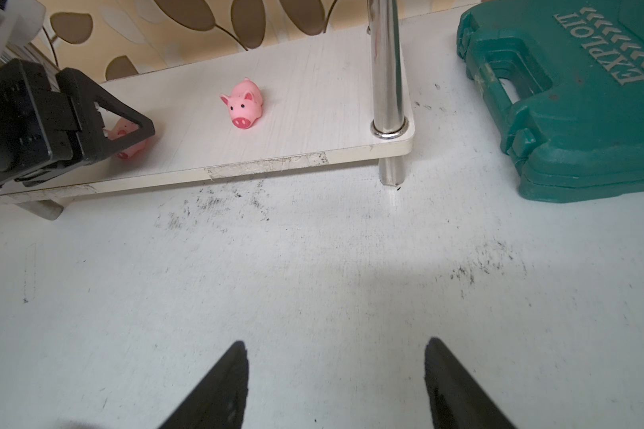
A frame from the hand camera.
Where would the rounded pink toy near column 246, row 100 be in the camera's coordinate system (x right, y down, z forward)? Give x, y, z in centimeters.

(-8.5, -9.8, 26.9)

